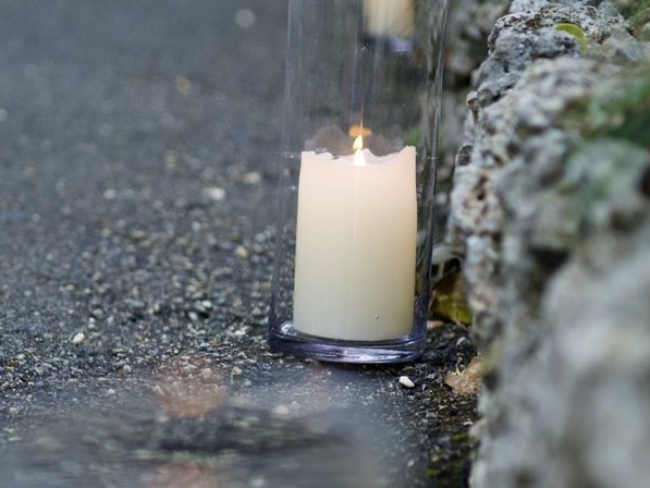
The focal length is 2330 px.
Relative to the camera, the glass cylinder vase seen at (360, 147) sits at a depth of 1.37 m.
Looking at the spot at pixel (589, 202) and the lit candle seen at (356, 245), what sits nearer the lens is the spot at pixel (589, 202).
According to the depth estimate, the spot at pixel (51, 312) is 1.47 m from the camera.
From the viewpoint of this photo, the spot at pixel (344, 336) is 1.39 m away.
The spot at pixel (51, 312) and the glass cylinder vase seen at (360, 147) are 0.23 m apart.
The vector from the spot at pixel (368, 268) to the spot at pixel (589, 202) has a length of 0.33 m.
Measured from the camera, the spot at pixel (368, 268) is 1.37 m away.
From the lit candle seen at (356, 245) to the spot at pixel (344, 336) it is 0.06 m.
